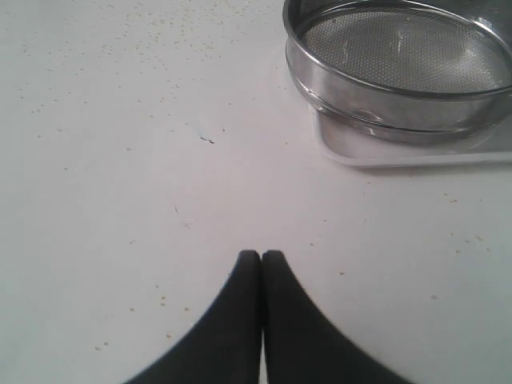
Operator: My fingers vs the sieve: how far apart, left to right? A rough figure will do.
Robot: In the left-right direction, the sieve is displaced from the claw by 138 millimeters to the right.
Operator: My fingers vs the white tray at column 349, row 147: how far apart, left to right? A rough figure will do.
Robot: In the left-right direction, the white tray is displaced from the claw by 72 millimeters to the right.
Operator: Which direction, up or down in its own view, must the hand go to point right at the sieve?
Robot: In the camera picture, the vertical way to aim at the sieve is up.
